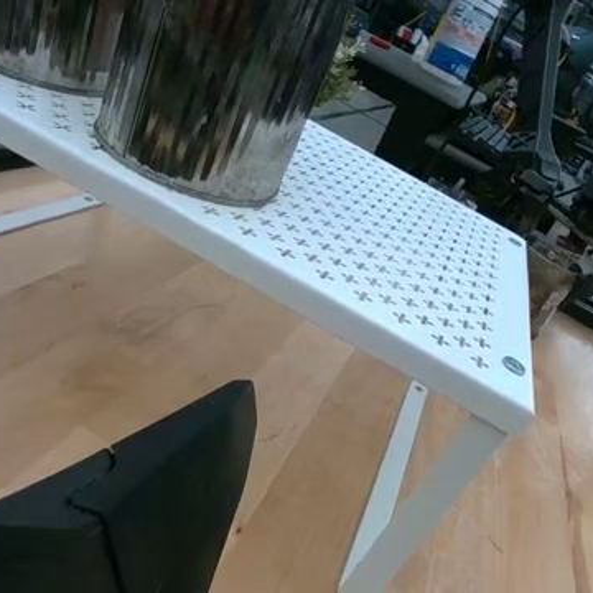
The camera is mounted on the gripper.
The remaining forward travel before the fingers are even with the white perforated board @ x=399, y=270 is 0.12 m.
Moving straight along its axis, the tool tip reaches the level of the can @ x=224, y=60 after 0.10 m.
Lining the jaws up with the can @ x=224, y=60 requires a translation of 0.06 m to the left and 0.07 m up.
